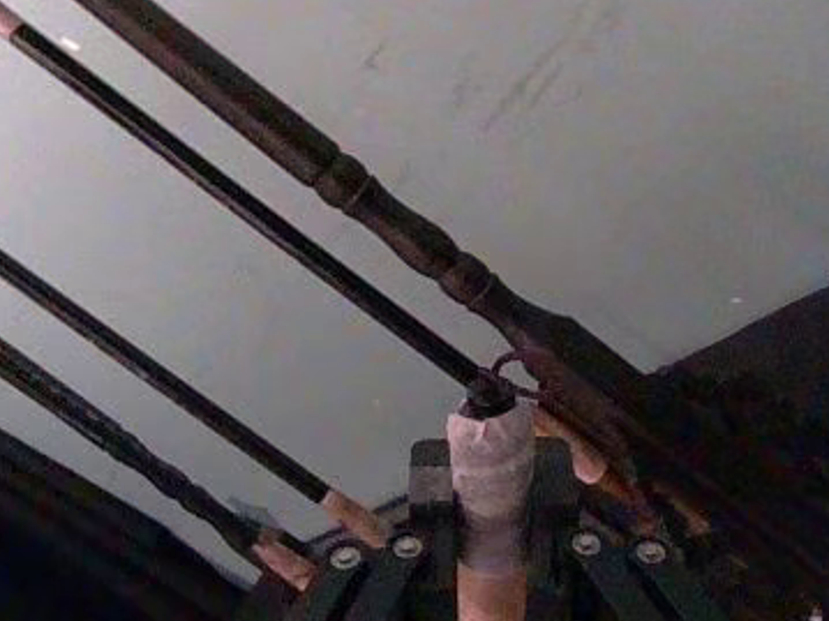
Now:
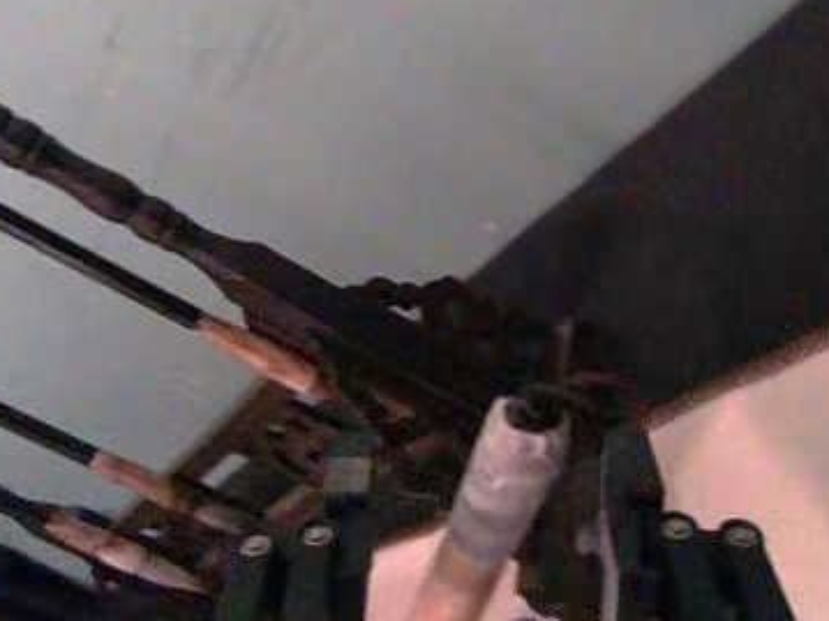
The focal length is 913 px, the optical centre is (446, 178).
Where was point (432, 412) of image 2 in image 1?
[730, 529]
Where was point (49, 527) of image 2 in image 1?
[257, 548]
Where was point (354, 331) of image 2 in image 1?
[656, 426]
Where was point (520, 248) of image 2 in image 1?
[771, 330]
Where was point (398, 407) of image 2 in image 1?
[697, 520]
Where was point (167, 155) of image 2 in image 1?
[404, 180]
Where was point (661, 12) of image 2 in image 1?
out of view
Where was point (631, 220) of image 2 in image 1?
out of view
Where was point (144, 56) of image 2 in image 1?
[403, 80]
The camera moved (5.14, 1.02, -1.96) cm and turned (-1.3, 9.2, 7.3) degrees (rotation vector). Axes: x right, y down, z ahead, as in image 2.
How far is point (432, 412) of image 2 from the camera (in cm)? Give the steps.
Same point in image 1: (730, 529)
Lens distortion: small
With the camera's turn undone = (730, 529) rotated by (1.3, -9.2, -7.3) degrees = (613, 464)
Parallax in x = 613 − 432 = 181 px
Pixels from centre = 613 − 446 = 167 px
Depth = (focal length × move right − pixels from centre × move ahead) / parallax = (913 × 5.14 − 167 × (-1.96)) / 181 = (4692.82 − (-327.32)) / 181 = 5020.14 / 181 = 27.7 cm
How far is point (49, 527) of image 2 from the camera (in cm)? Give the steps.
Same point in image 1: (257, 548)
Lens distortion: small
With the camera's turn undone = (257, 548) rotated by (1.3, -9.2, -7.3) degrees = (151, 571)
Parallax in x = 151 − 49 = 102 px
Pixels from centre = 151 − 446 = -295 px
Depth = (focal length × move right − pixels from centre × move ahead) / parallax = (913 × 5.14 − (-295) × (-1.96)) / 102 = (4692.82 − 578.2) / 102 = 4114.62 / 102 = 40.3 cm
